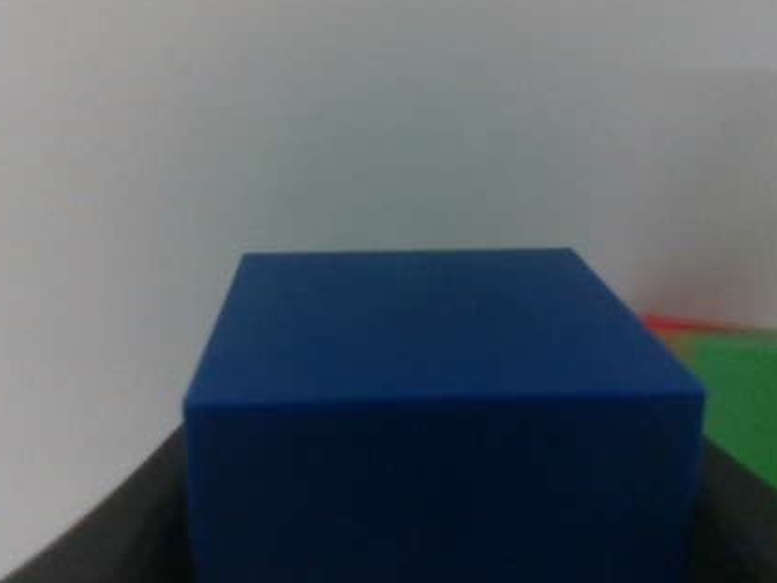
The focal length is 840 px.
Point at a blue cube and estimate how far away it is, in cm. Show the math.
Position in the image: (444, 408)
Edges: (185, 416), (701, 416)
Apparent span = 701 - 185 = 516 px
True span ≈ 5.7 cm
Distance from the camera = focal length × true span / apparent span = 840 × 5.7 / 516 = 9.3 cm
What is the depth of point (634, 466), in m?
0.093
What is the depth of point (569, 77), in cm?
32.5
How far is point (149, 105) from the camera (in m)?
0.306
